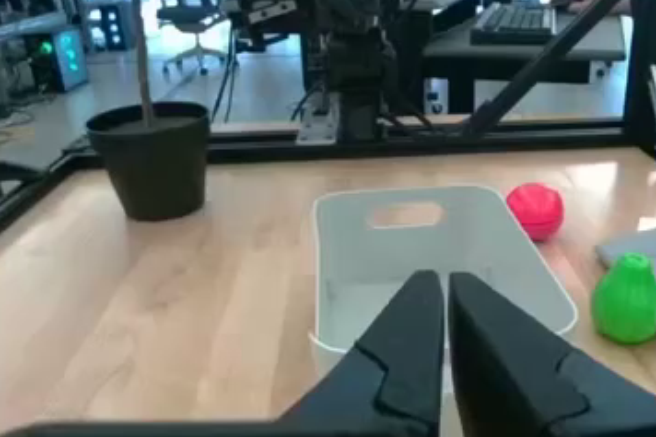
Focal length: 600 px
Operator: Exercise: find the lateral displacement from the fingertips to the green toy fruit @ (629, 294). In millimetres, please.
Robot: I need to move sideways to line up with the green toy fruit @ (629, 294), and the move is 142 millimeters to the right.
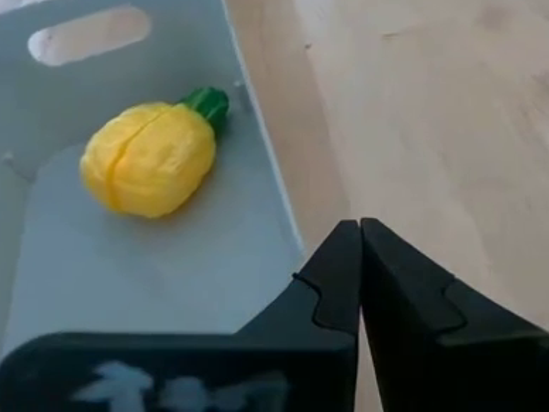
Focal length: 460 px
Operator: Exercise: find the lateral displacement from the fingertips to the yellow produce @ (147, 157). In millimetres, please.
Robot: I need to move sideways to line up with the yellow produce @ (147, 157), and the move is 82 millimeters to the left.
